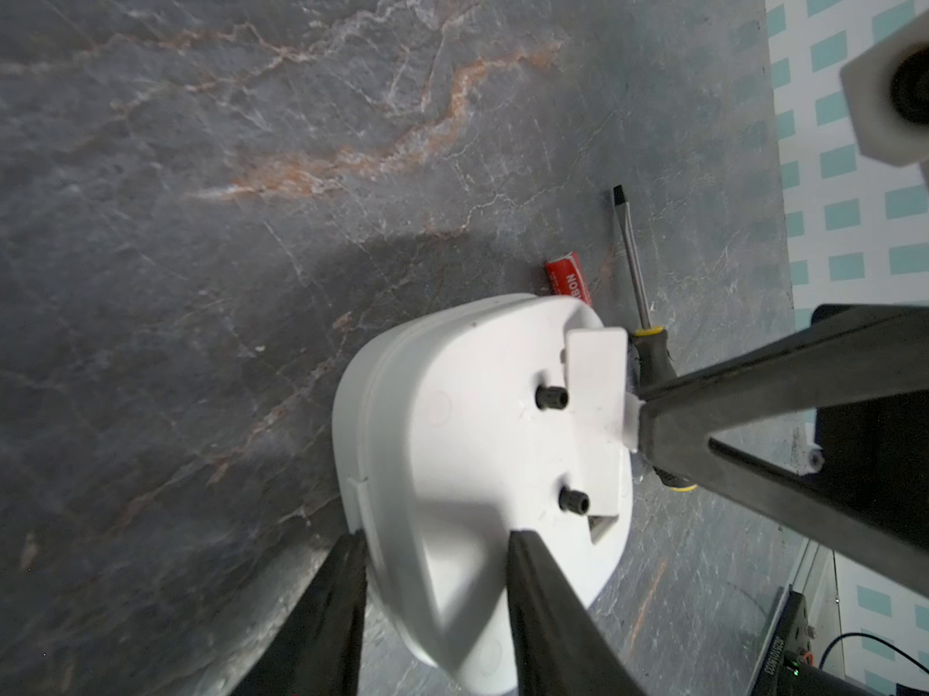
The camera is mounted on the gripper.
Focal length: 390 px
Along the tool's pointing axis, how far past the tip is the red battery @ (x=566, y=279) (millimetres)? 100 mm
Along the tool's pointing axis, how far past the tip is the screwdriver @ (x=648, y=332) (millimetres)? 125 mm
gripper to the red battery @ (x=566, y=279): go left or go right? right
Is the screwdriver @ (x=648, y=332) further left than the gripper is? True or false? false
